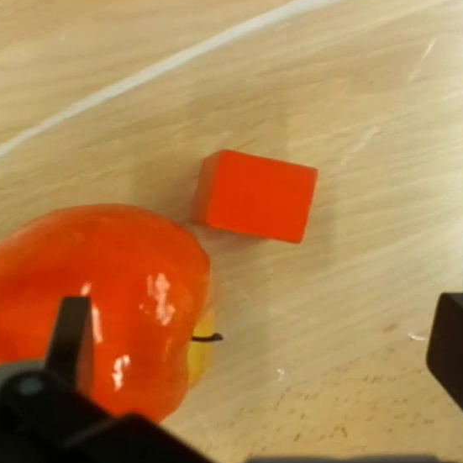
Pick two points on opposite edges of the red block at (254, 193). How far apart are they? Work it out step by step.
Actual size ≈ 2.7 cm
Edge pixels: (246, 235), (262, 157)
Apparent size = √((262 − 246)² + (235 − 157)²) = 80 px
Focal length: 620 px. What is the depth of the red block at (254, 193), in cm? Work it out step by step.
Depth = focal length × actual size / apparent size = 620 × 2.7 / 80 = 20.9 cm
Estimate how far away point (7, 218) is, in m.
0.246
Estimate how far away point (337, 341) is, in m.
0.267
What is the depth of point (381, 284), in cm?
26.5
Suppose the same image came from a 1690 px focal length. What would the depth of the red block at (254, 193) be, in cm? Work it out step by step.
Depth = focal length × actual size / apparent size = 1690 × 2.7 / 80 = 57.0 cm
